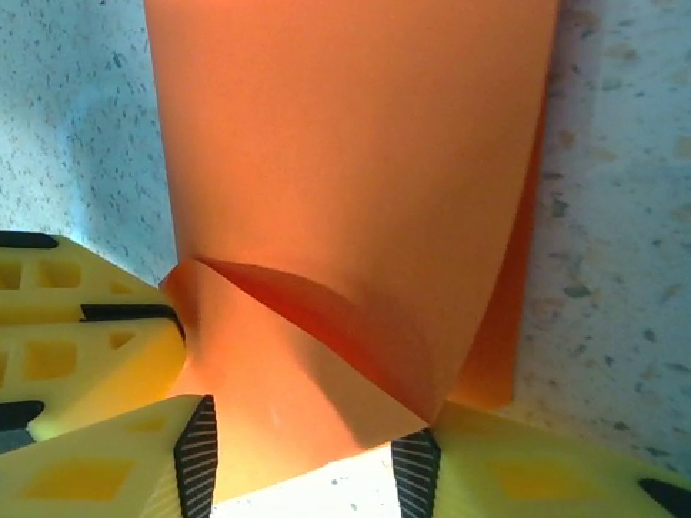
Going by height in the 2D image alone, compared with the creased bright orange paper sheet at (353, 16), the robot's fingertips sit lower.
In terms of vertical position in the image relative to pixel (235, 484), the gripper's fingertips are further up.
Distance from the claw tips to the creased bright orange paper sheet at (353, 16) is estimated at 0.067 m.
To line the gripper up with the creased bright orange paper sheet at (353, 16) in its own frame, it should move 0.008 m to the right and 0.061 m up.
